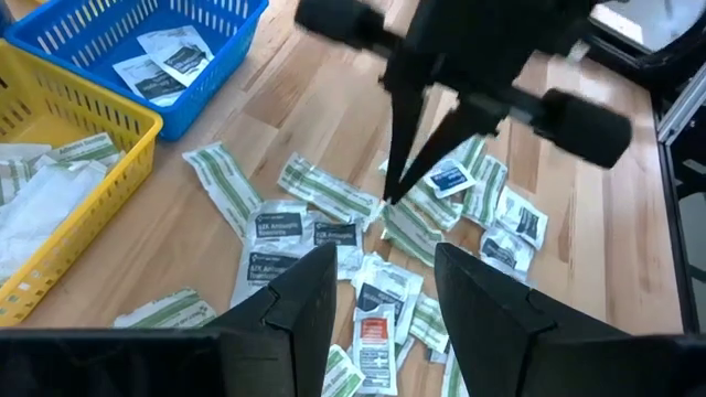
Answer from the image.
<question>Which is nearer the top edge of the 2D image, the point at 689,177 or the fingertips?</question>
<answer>The point at 689,177 is closer to the top edge than the fingertips.</answer>
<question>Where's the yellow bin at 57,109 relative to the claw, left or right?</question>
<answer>Going by the photo, left.</answer>
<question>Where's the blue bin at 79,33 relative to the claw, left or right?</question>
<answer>Going by the photo, left.</answer>
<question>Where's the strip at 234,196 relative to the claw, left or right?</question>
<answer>Going by the photo, left.</answer>
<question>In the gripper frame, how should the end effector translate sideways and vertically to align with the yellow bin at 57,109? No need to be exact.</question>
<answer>Go 224 mm left and 31 mm up.</answer>
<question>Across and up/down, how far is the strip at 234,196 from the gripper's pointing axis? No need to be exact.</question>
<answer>It's 105 mm left and 36 mm down in the gripper's frame.</answer>
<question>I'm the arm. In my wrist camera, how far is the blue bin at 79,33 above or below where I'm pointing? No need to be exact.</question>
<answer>It's 83 mm up.</answer>
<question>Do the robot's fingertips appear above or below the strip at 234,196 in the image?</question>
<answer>In the image, the robot's fingertips are below the strip at 234,196.</answer>
